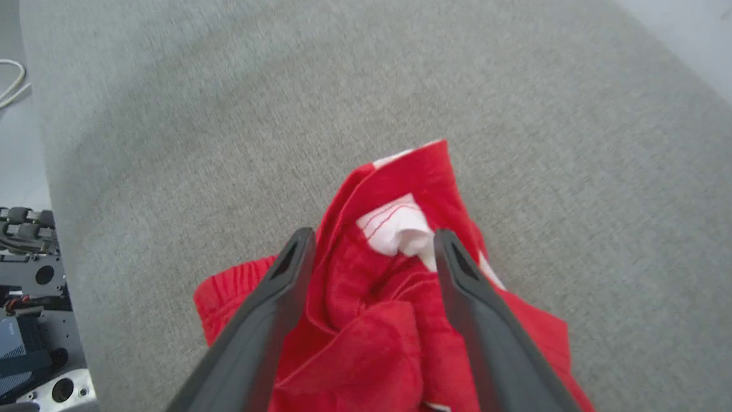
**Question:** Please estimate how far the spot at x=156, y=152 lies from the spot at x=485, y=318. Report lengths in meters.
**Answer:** Looks like 0.221 m.

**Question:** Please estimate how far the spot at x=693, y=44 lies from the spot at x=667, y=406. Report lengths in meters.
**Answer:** Looks like 0.284 m.

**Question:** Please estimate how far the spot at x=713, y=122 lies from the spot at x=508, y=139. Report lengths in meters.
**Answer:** Looks like 0.171 m.

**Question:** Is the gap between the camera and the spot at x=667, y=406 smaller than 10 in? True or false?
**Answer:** True.

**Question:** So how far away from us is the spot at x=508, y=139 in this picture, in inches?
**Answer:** About 7.5 in.

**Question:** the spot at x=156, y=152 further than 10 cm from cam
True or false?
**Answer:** True.

